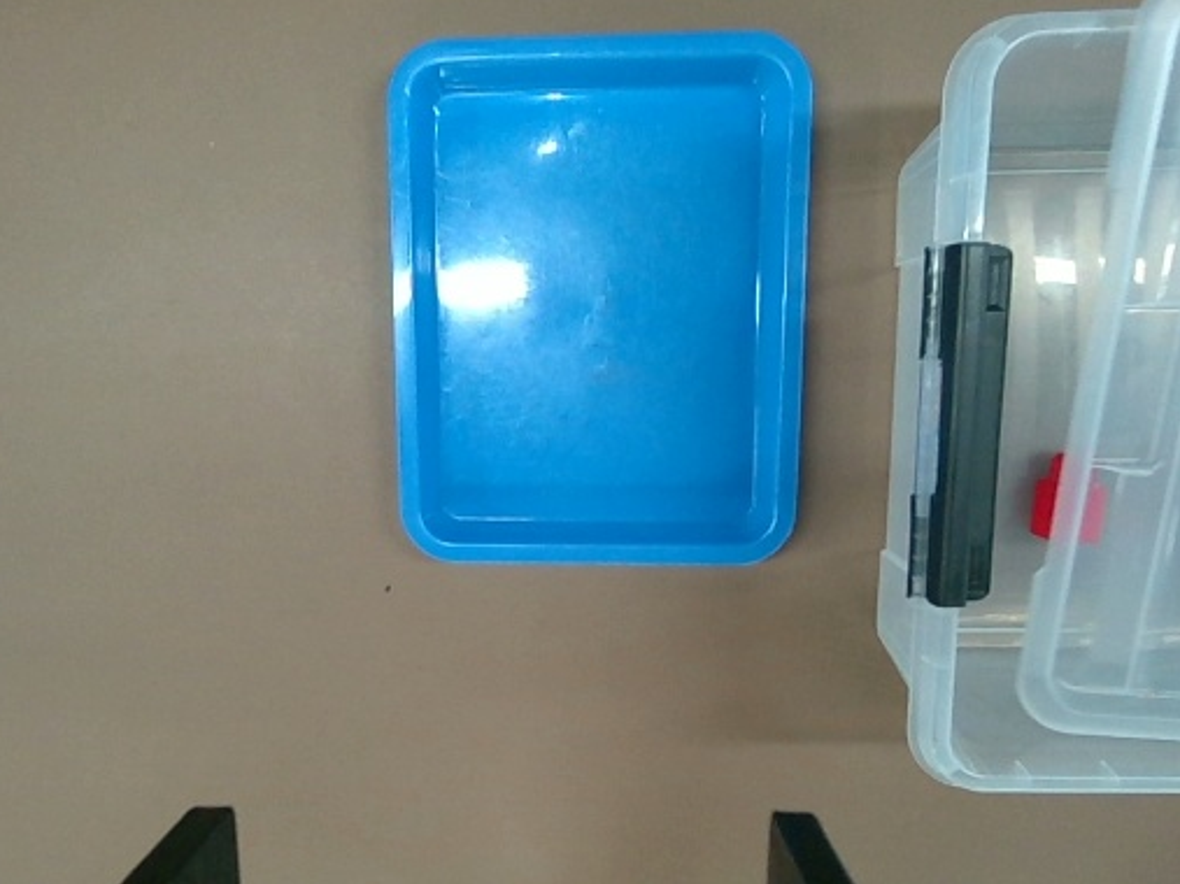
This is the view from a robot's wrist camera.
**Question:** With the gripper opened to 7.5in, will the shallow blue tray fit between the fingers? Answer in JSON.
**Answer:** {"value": false}

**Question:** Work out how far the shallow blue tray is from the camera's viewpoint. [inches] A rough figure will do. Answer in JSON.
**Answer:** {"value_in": 23}

